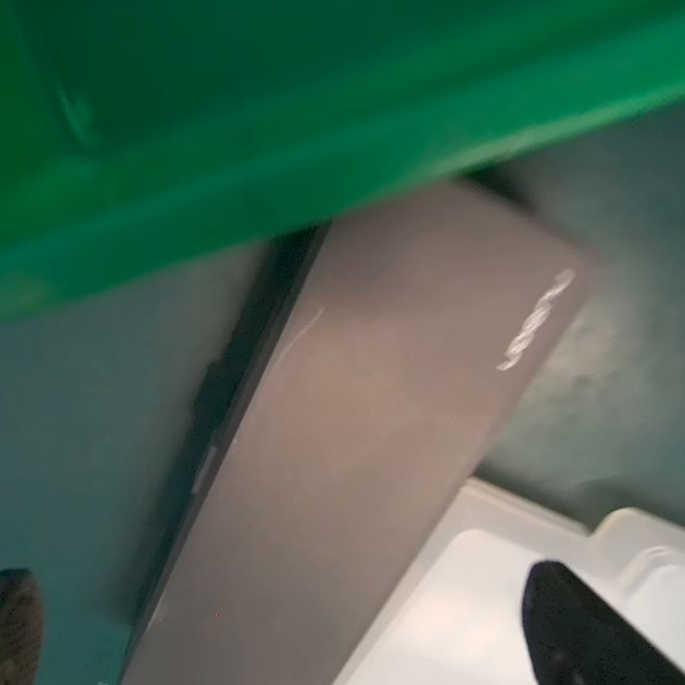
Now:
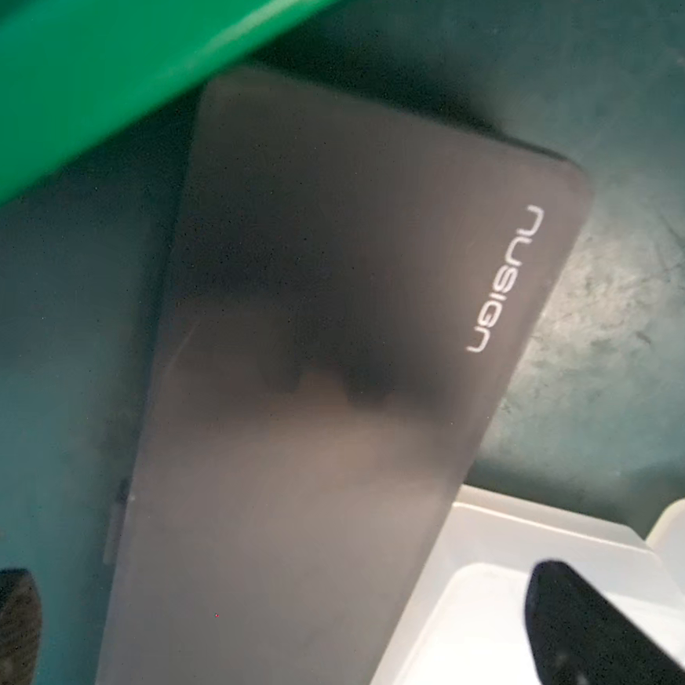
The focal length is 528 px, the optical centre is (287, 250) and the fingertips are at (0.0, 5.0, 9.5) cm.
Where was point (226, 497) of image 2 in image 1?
[302, 451]
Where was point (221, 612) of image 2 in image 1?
[276, 542]
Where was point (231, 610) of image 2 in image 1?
[283, 541]
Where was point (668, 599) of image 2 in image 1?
[606, 576]
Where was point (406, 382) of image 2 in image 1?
[450, 385]
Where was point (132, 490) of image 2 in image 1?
[236, 435]
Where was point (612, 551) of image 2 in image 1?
[569, 538]
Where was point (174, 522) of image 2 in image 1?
[261, 464]
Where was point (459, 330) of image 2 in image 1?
[494, 353]
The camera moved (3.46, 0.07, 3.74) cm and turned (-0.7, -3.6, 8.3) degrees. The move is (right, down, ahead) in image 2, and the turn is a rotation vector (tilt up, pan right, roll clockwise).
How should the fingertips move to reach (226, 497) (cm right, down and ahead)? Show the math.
Match in image 1: (302, 451)
Lens distortion: small
Corrected for the turn = (302, 451) rotated by (0.7, 3.6, -8.3) degrees = (364, 438)
Parallax in x = 364 - 226 = 138 px
Pixels from centre = 364 - 287 = 77 px
Depth = (focal length * move right - pixels from centre * move ahead) / parallax = (528 * 3.46 - 77 * 3.74) / 138 = (1826.88 - 287.98) / 138 = 1538.9 / 138 = 11.2 cm
Right of the camera ≈ -1.3 cm
Down from the camera ≈ 4.9 cm
From the fingertips = (right, down, depth) - fingertips = (-1.3, 4.9, 11.2) - (0.0, 5.0, 9.5) = (-1.3, -0.1, 1.7) cm
Between the fingers? no
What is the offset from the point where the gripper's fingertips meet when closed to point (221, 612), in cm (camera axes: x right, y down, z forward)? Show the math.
Match in image 1: (276, 542)
Lens distortion: small
Corrected for the turn = (276, 542) rotated by (0.7, 3.6, -8.3) degrees = (351, 531)
Parallax in x = 351 - 221 = 130 px
Pixels from centre = 351 - 287 = 64 px
Depth = (focal length * move right - pixels from centre * move ahead) / parallax = (528 * 3.46 - 64 * 3.74) / 130 = (1826.88 - 239.36) / 130 = 1587.52 / 130 = 12.2 cm
Right of the camera ≈ -1.5 cm
Down from the camera ≈ 7.8 cm
From the fingertips = (right, down, depth) - fingertips = (-1.5, 7.8, 12.2) - (0.0, 5.0, 9.5) = (-1.5, 2.8, 2.7) cm
Between the fingers? no
